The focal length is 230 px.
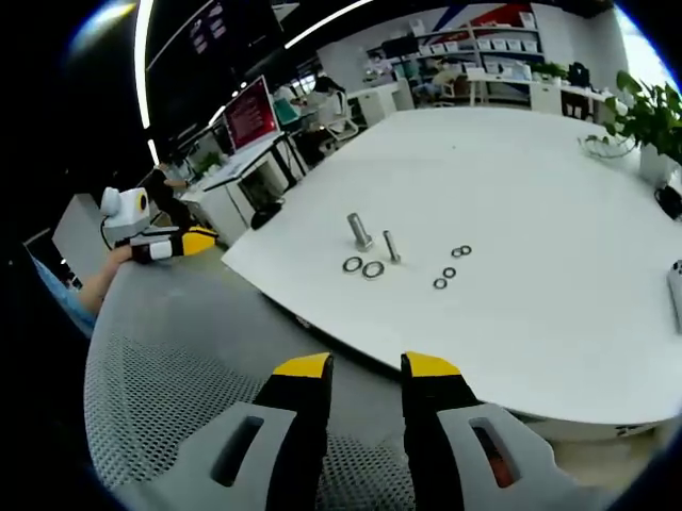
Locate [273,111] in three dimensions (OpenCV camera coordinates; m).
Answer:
(-0.290, -0.505, 0.632)

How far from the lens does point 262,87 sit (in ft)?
1.908

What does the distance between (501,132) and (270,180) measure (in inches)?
83.77

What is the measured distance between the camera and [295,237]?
1.649 ft

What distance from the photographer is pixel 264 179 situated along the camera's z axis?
82.47 inches

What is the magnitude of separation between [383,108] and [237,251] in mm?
3335

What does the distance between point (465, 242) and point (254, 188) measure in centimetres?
220.2

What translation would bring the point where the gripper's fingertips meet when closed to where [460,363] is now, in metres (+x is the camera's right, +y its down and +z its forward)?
(0.104, 0.064, 0.080)

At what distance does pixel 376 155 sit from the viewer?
2.237 feet

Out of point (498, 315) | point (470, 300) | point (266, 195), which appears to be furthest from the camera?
point (266, 195)

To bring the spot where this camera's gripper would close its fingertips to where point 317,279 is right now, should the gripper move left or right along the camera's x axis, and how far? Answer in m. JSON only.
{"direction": "left", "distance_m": 0.078}

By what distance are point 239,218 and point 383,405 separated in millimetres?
2376

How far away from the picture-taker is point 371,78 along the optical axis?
392.8 cm

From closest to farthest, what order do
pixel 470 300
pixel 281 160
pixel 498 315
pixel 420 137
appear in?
1. pixel 498 315
2. pixel 470 300
3. pixel 420 137
4. pixel 281 160

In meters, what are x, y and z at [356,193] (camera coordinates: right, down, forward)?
(0.001, -0.154, 0.546)

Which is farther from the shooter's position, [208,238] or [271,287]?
[271,287]

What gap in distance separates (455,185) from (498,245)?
190mm

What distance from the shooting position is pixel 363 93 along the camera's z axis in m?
2.833

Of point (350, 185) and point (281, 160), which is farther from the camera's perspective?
point (281, 160)

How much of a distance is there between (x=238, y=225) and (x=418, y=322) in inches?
92.62

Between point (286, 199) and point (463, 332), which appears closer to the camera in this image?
point (463, 332)

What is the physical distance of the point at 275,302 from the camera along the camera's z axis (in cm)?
39.2

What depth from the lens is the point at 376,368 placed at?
0.802 feet

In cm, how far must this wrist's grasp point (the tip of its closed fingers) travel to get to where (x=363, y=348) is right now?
15.0

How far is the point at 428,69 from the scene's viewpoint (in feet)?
10.247

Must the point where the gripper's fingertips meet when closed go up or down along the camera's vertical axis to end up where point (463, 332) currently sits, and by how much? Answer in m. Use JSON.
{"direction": "down", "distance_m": 0.035}

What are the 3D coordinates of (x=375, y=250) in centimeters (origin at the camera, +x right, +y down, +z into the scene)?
(3.3, -0.8, 38.0)
